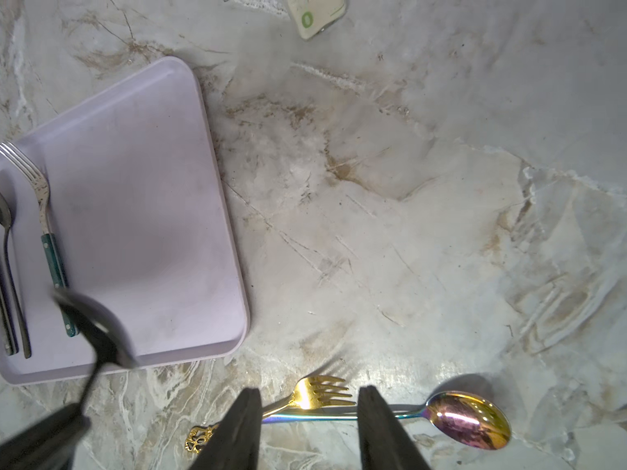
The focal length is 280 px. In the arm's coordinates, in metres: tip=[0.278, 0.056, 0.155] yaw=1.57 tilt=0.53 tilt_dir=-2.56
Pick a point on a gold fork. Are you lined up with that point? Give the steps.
Gold fork: at (317, 390)
Spot straight below the gripper: (365, 305)
Offset right in the image ≈ -0.041 m
Offset up in the image ≈ -0.074 m
Image right, in the arm's axes = (cos(yaw), sin(yaw)) = (cos(1.57), sin(1.57)) = (0.001, 1.000)
Image up, in the arm's axes = (-sin(yaw), cos(yaw)) = (-1.000, 0.001)
Move = offset right × image right + offset up × image up = -0.041 × (0.001, 1.000) + (-0.074) × (-1.000, 0.001) = (0.074, -0.041) m
Target = tip + move = (0.278, 0.056) + (0.074, -0.041) = (0.352, 0.015) m
Distance to move = √(0.074² + (-0.041)²) = 0.085 m
Lined up (within 0.02 m)? 0.085 ≥ 0.02, so no
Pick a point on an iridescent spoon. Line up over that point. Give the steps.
Iridescent spoon: at (465, 415)
Spot straight below the gripper: (365, 305)
Offset right in the image ≈ 0.074 m
Offset up in the image ≈ -0.065 m
Image right, in the arm's axes = (cos(yaw), sin(yaw)) = (cos(1.57), sin(1.57)) = (0.001, 1.000)
Image up, in the arm's axes = (-sin(yaw), cos(yaw)) = (-1.000, 0.001)
Move = offset right × image right + offset up × image up = 0.074 × (0.001, 1.000) + (-0.065) × (-1.000, 0.001) = (0.065, 0.074) m
Target = tip + move = (0.278, 0.056) + (0.065, 0.074) = (0.343, 0.130) m
Distance to move = √(0.065² + 0.074²) = 0.098 m
Lined up before moving (within 0.02 m)? 0.098 ≥ 0.02, so no
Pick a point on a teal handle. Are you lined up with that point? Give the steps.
Teal handle: at (49, 241)
Spot straight below the gripper: (365, 305)
Offset right in the image ≈ -0.359 m
Offset up in the image ≈ 0.047 m
Image right, in the arm's axes = (cos(yaw), sin(yaw)) = (cos(1.57), sin(1.57)) = (0.001, 1.000)
Image up, in the arm's axes = (-sin(yaw), cos(yaw)) = (-1.000, 0.001)
Move = offset right × image right + offset up × image up = -0.359 × (0.001, 1.000) + 0.047 × (-1.000, 0.001) = (-0.047, -0.359) m
Target = tip + move = (0.278, 0.056) + (-0.047, -0.359) = (0.231, -0.303) m
Distance to move = √((-0.047)² + (-0.359)²) = 0.362 m
Lined up (within 0.02 m)? 0.362 ≥ 0.02, so no
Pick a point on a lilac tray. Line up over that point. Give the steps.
Lilac tray: at (123, 154)
Spot straight below the gripper: (365, 305)
Offset right in the image ≈ -0.255 m
Offset up in the image ≈ 0.134 m
Image right, in the arm's axes = (cos(yaw), sin(yaw)) = (cos(1.57), sin(1.57)) = (0.001, 1.000)
Image up, in the arm's axes = (-sin(yaw), cos(yaw)) = (-1.000, 0.001)
Move = offset right × image right + offset up × image up = -0.255 × (0.001, 1.000) + 0.134 × (-1.000, 0.001) = (-0.134, -0.255) m
Target = tip + move = (0.278, 0.056) + (-0.134, -0.255) = (0.144, -0.199) m
Distance to move = √((-0.134)² + (-0.255)²) = 0.288 m
Lined up before moving (within 0.02 m)? 0.288 ≥ 0.02, so no
